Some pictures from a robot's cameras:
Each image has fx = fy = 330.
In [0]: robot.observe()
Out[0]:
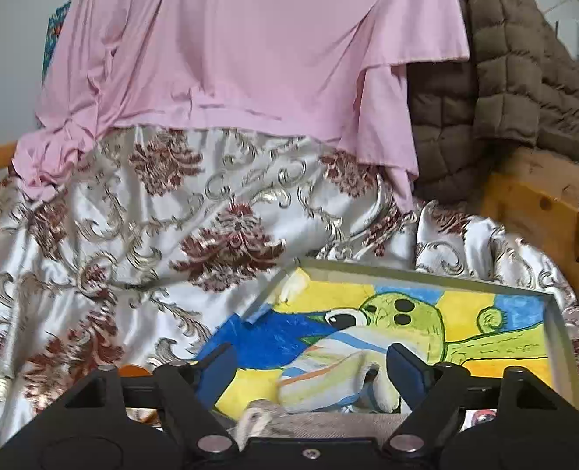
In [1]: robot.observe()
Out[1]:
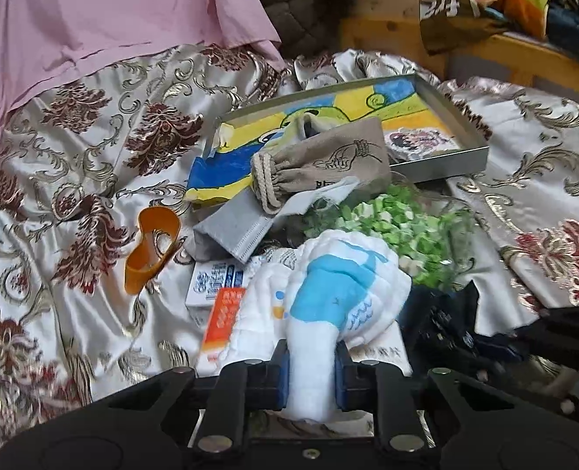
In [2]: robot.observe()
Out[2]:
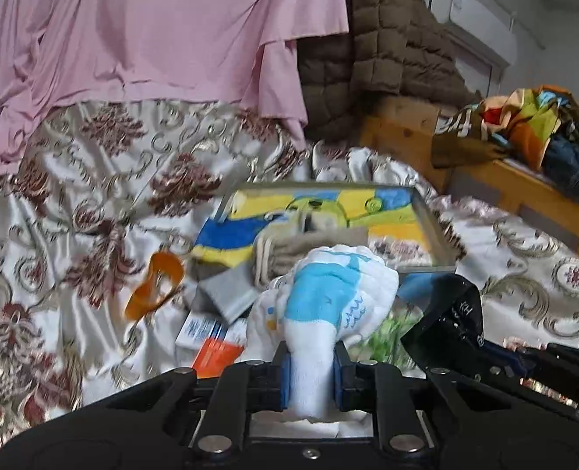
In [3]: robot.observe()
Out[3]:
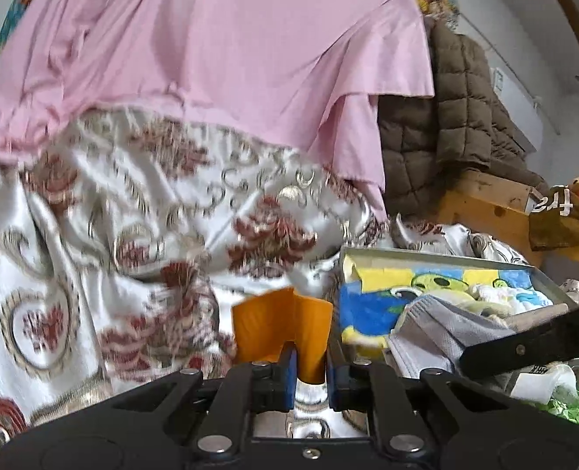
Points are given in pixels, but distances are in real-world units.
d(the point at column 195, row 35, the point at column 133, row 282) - 769 mm.
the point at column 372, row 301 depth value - 385 mm.
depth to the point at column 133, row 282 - 286 mm.
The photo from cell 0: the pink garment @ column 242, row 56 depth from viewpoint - 821 mm.
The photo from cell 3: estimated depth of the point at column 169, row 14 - 725 mm.
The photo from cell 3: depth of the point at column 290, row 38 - 914 mm.
